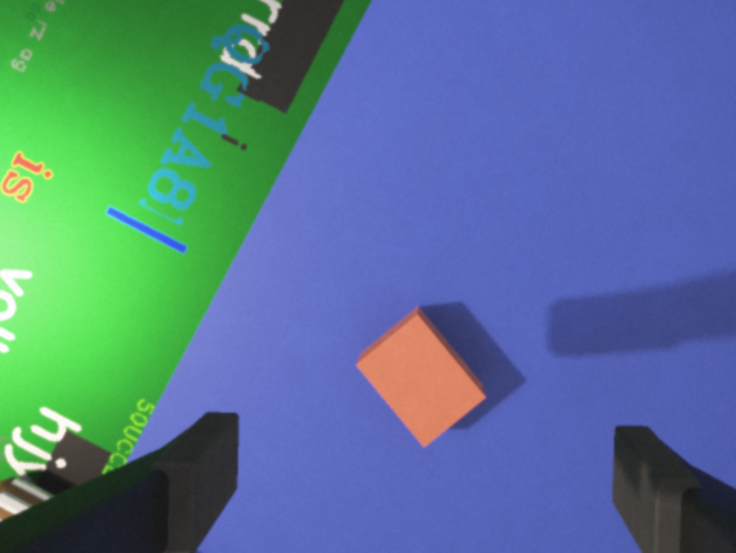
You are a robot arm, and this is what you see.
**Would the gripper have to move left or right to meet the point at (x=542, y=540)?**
With the gripper as reference, the point at (x=542, y=540) sits to the right.

